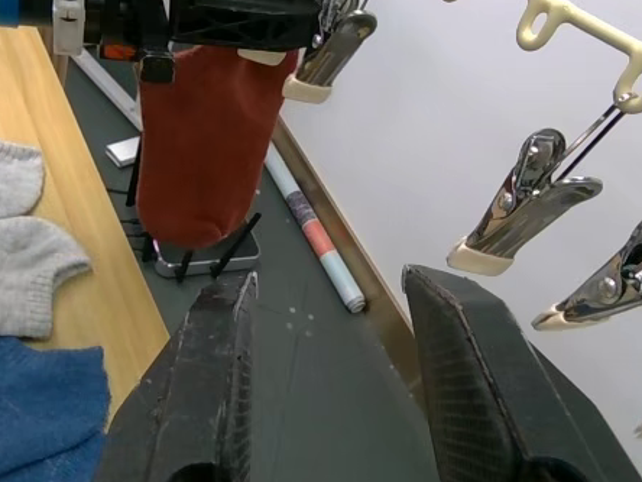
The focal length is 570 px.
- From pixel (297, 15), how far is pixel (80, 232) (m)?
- 0.21 m.
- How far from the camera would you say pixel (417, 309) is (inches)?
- 4 in.
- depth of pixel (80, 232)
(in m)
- 0.36 m.
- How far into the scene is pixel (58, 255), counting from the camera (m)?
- 0.33 m.
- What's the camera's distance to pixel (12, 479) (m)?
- 0.25 m.
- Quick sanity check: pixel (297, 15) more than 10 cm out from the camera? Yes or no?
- Yes.
